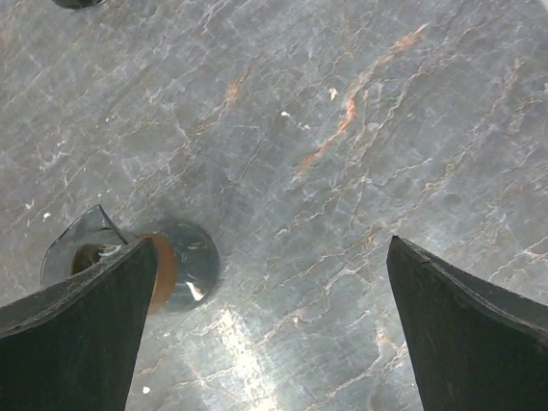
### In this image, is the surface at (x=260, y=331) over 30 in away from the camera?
No

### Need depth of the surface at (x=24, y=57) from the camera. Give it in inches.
17.9 in

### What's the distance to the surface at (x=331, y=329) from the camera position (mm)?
359 mm

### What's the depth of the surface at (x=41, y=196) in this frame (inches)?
17.1 in

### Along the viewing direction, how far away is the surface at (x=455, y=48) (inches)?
14.0 in

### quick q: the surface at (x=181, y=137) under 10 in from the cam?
No

